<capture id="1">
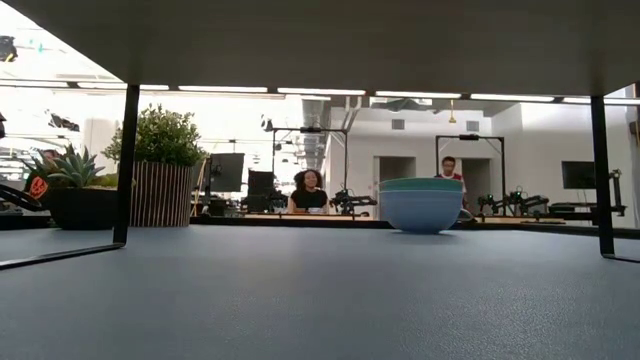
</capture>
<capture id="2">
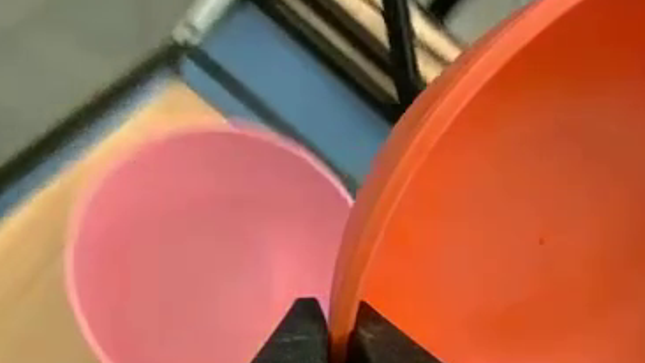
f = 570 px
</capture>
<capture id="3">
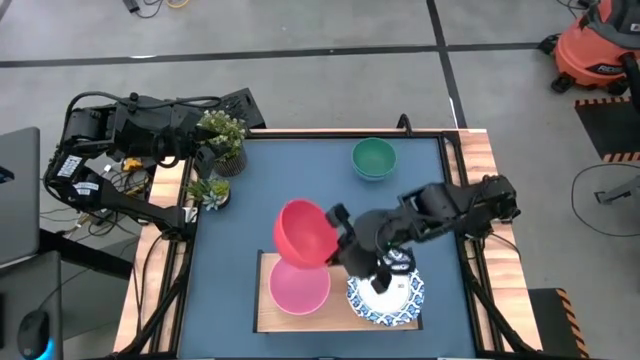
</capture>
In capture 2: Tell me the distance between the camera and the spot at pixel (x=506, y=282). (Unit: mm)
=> Approximately 135 millimeters.
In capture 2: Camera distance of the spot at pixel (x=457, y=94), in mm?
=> Approximately 87 millimeters.
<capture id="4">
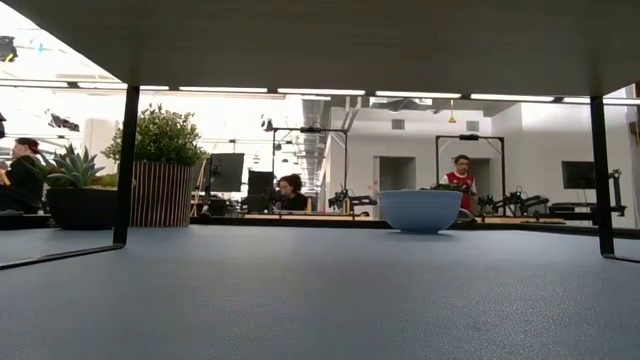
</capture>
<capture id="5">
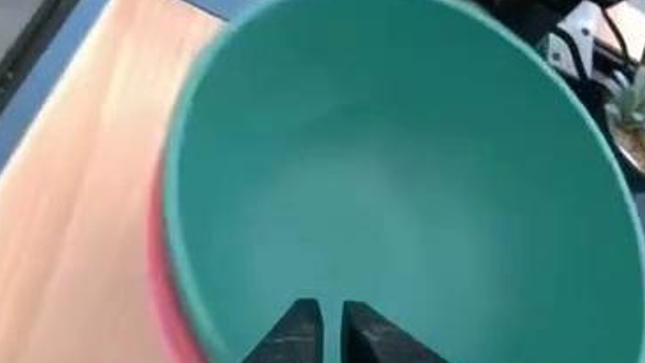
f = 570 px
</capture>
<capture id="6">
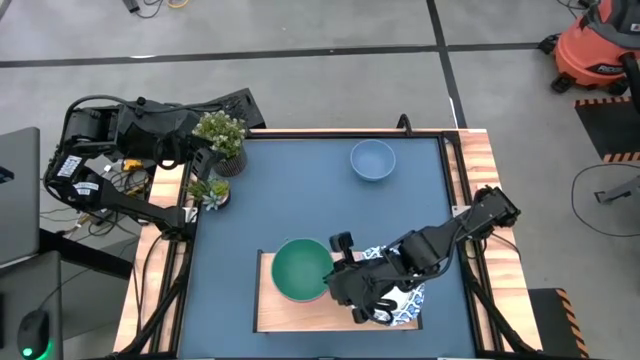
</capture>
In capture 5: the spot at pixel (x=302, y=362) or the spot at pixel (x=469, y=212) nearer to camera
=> The spot at pixel (x=302, y=362) is closest.
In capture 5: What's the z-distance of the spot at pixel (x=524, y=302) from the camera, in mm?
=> It's roughly 195 millimeters from the lens.
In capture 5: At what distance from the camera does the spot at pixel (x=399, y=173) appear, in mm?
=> The spot at pixel (x=399, y=173) sits about 208 millimeters away.
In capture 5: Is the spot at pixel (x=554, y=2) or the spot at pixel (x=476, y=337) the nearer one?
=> Going with the spot at pixel (x=476, y=337).
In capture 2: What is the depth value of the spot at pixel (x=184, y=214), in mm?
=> It's about 284 millimeters away.
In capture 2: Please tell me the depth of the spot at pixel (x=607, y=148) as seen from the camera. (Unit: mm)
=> It's about 132 millimeters away.
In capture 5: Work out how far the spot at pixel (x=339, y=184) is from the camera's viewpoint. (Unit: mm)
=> Close to 201 millimeters.
